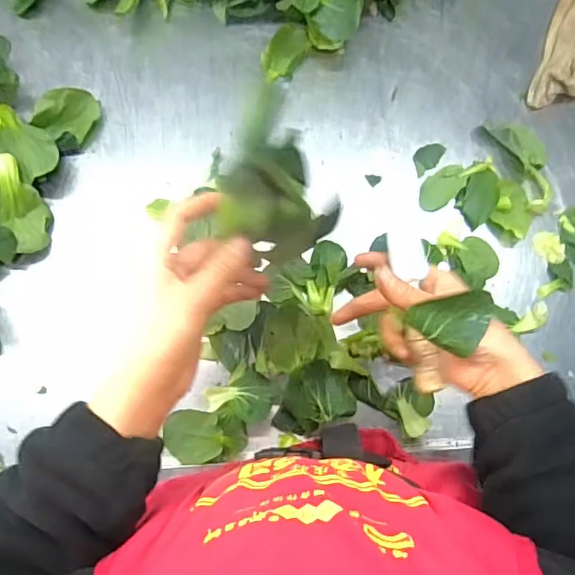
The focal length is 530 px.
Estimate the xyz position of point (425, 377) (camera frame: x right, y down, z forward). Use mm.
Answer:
(118, 78, 442)

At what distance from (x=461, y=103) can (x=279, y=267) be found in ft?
0.95

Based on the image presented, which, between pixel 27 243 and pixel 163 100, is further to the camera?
pixel 163 100

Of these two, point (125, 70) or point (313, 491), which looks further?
point (125, 70)

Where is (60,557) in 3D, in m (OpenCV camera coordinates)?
(-0.137, 0.164, 0.307)

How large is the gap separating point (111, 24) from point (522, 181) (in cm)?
51.4

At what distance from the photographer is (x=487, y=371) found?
0.41 metres

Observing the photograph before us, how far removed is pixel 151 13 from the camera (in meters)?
0.68

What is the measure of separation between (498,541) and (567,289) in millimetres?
402

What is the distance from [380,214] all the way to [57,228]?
36.3 centimetres

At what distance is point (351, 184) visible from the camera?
2.073 ft

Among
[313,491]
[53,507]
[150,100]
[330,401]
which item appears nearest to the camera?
[313,491]

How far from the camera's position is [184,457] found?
21.65 inches

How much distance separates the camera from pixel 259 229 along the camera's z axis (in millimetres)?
383

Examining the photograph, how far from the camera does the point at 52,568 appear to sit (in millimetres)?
303

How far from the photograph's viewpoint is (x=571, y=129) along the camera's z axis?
2.112 feet

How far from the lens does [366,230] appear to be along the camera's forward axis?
2.021ft

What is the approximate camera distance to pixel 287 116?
648mm

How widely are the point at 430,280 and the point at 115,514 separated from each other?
301 mm

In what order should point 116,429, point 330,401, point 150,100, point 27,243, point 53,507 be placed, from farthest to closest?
point 150,100, point 27,243, point 330,401, point 116,429, point 53,507

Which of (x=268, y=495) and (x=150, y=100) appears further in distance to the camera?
(x=150, y=100)

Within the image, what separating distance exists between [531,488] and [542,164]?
41.1 cm

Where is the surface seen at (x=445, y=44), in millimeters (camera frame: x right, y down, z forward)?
(188, -279, 667)
